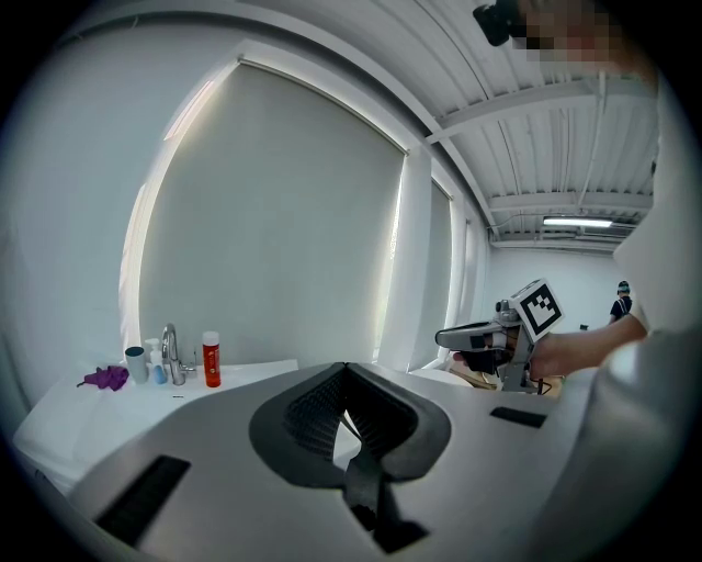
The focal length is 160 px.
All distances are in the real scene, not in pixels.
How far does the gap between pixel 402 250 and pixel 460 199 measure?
4.457 feet

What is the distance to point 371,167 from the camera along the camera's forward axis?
1079 millimetres

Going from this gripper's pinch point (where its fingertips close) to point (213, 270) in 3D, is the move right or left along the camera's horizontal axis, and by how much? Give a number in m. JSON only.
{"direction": "left", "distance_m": 0.615}

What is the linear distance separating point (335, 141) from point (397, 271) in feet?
3.41

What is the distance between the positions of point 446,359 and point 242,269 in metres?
2.32

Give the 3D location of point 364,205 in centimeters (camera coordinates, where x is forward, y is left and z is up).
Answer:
(107.8, -10.2, 52.2)

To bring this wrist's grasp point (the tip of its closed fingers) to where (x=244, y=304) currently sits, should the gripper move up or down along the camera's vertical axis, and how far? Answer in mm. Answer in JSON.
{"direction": "down", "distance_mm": 57}

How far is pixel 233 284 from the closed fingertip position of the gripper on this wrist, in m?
0.79

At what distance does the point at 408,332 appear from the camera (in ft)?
4.06

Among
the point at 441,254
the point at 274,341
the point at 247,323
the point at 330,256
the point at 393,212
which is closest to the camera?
the point at 247,323

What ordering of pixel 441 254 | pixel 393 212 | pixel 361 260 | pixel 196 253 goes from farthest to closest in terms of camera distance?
pixel 441 254, pixel 393 212, pixel 361 260, pixel 196 253

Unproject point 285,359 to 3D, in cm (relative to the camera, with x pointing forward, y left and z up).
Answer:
(85.4, 36.3, -44.2)

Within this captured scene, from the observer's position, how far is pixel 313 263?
90.7cm

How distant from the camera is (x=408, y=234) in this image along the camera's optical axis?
1241 millimetres

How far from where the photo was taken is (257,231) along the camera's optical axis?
2.343 feet

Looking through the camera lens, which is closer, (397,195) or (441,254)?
(397,195)

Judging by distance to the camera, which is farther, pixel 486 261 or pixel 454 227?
pixel 486 261

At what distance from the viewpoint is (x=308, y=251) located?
0.88 m

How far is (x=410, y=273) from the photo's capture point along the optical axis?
3.947 ft

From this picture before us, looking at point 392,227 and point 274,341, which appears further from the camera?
point 392,227

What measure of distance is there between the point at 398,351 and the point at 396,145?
5.743 ft

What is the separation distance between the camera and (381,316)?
1.28 m

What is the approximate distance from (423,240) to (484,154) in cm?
145.1

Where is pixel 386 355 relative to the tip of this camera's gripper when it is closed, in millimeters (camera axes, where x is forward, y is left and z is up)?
(1160, -292, -548)

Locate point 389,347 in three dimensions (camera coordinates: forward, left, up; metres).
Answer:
(1.258, -0.321, -0.529)

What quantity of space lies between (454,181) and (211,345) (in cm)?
243.1

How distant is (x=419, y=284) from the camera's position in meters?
1.26
